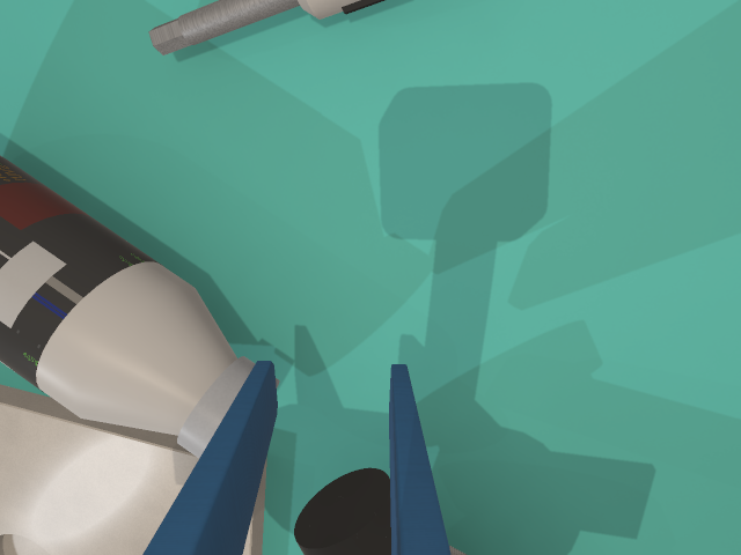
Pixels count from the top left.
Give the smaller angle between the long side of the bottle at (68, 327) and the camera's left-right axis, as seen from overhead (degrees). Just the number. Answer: 31
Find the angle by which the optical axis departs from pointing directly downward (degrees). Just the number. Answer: 20
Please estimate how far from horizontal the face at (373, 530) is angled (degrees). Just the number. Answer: 49
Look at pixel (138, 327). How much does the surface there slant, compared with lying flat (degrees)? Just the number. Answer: 55
